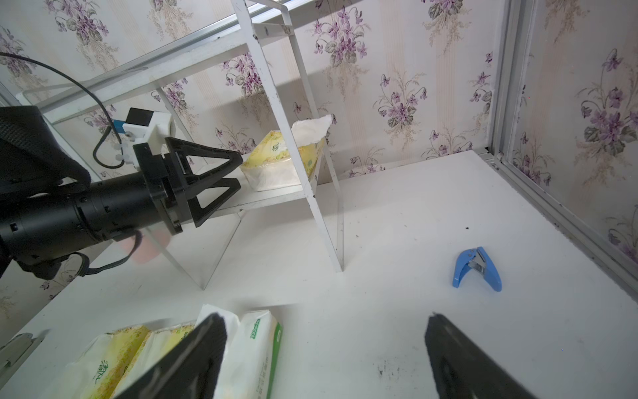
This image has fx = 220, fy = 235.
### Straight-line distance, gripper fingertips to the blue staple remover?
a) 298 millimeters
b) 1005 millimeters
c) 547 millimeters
a

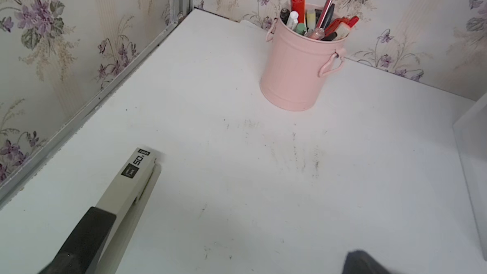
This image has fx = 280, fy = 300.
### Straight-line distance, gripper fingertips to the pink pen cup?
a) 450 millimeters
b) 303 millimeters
b

